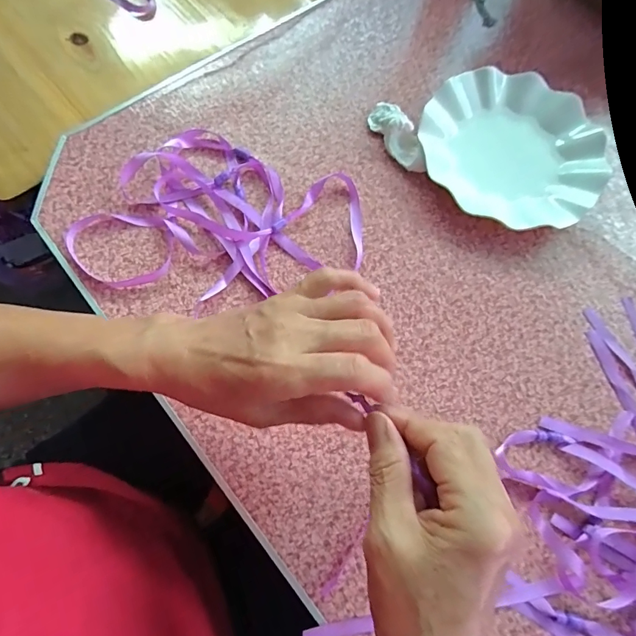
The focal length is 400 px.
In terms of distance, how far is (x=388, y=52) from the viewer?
45.9 centimetres

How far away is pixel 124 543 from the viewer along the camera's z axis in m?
0.28

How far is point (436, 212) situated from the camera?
0.40m

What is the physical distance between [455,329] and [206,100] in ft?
1.13

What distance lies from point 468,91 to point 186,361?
1.284 feet

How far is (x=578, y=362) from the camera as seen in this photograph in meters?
0.36

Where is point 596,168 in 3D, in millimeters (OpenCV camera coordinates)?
(270, -145, 393)

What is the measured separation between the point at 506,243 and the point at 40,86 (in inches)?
20.62

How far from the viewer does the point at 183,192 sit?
38.8cm

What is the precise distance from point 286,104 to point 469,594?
0.44 m

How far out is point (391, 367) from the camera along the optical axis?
24.9 centimetres

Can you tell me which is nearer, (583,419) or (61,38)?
(583,419)

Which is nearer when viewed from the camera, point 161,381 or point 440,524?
point 440,524

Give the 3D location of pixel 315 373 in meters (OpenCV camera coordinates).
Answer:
(-0.001, 0.029, 0.216)

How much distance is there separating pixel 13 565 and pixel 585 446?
1.277 feet

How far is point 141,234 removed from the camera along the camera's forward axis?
0.37 meters

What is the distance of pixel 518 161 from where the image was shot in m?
0.41

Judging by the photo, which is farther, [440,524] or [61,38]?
[61,38]

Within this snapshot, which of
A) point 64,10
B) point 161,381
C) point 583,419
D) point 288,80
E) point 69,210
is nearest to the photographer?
point 161,381

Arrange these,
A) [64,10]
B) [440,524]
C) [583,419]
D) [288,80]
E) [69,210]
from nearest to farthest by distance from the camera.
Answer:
[440,524] < [583,419] < [69,210] < [288,80] < [64,10]

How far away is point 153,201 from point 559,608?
0.47 metres

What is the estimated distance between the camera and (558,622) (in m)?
0.29

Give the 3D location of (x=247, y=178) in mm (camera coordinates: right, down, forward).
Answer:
(-70, -137, 399)
